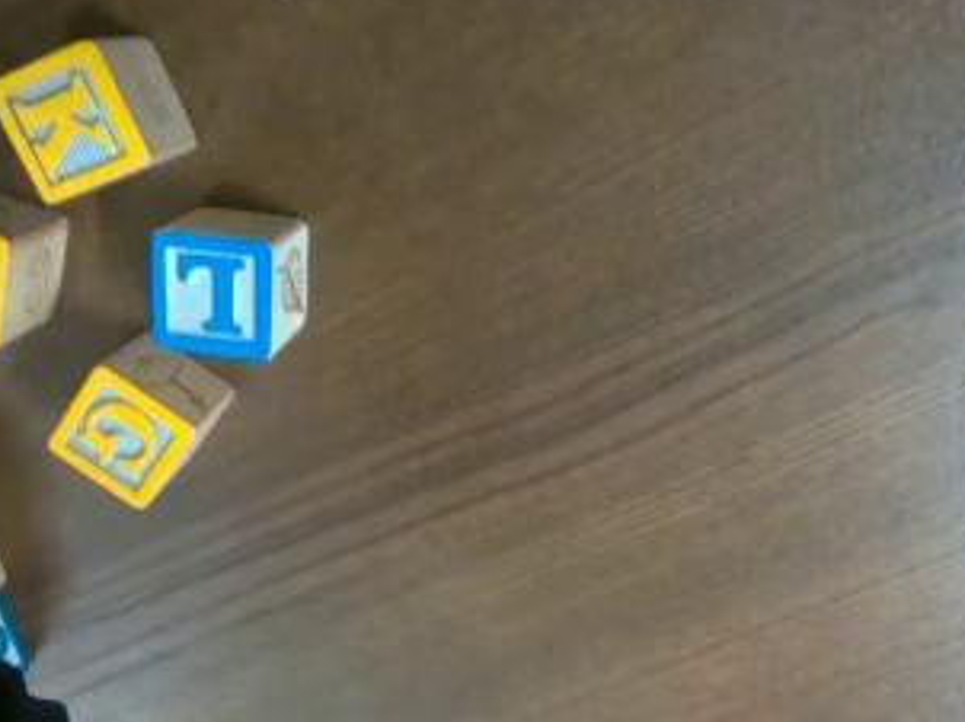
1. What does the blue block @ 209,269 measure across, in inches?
1.2
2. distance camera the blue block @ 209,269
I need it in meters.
0.252
